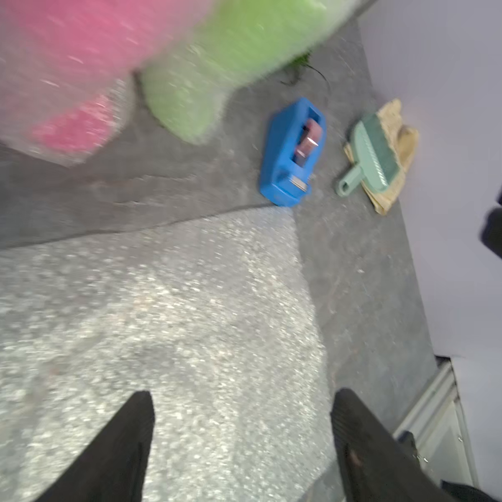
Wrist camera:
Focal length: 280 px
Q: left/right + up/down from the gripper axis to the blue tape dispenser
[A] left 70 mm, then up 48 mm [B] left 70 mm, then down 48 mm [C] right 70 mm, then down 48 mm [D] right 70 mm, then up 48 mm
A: D
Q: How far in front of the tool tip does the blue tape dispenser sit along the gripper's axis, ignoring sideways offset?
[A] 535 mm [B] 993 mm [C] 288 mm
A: C
